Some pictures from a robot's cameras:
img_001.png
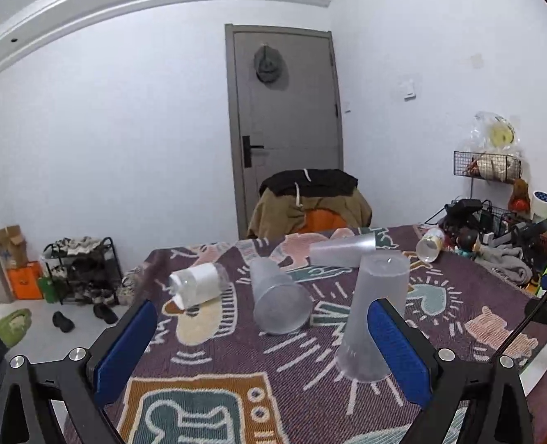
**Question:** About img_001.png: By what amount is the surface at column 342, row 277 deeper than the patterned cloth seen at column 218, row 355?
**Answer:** Roughly 21 centimetres.

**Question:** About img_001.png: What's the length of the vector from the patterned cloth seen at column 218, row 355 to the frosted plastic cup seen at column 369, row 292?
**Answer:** Roughly 22 centimetres.

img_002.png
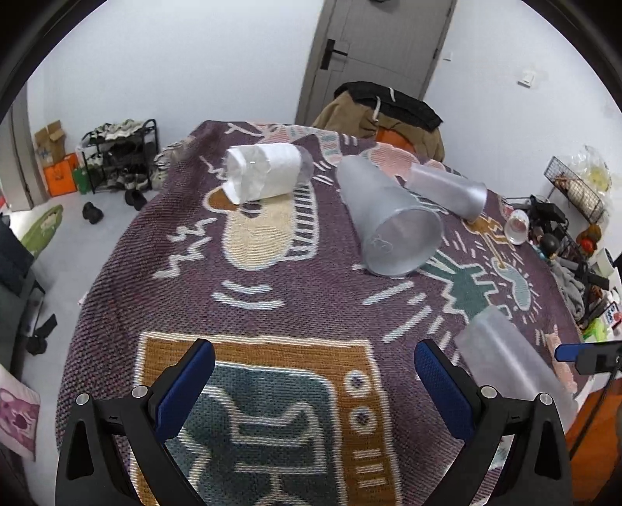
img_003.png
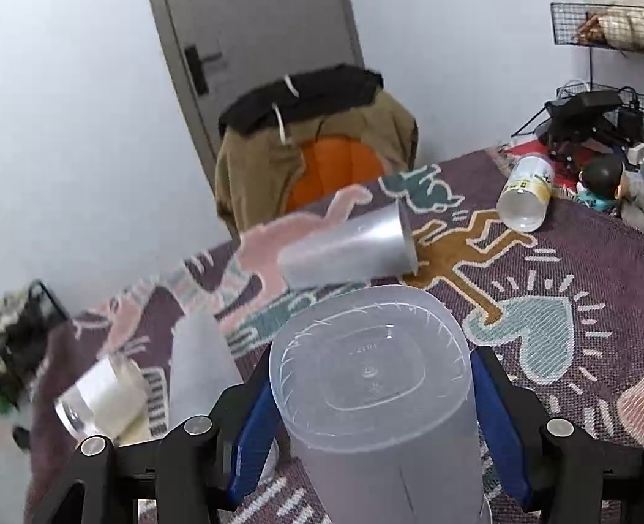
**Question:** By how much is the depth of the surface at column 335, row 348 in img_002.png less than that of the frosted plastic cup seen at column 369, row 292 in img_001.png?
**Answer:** 6 centimetres.

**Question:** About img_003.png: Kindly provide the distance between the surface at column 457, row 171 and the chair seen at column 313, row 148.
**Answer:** Roughly 62 centimetres.

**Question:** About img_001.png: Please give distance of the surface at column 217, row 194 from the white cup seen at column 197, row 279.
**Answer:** Roughly 149 centimetres.

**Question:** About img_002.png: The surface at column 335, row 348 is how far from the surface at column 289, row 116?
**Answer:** Roughly 170 centimetres.

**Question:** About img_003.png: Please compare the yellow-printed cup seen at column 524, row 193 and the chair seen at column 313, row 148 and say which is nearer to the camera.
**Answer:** The yellow-printed cup.

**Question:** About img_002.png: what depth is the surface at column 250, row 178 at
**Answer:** Roughly 24 centimetres.

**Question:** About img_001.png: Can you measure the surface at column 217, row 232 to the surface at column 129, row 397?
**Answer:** Roughly 174 centimetres.

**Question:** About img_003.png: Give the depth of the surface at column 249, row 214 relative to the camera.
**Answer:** Roughly 107 centimetres.

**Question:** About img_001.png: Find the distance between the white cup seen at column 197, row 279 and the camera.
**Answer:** Roughly 43 centimetres.

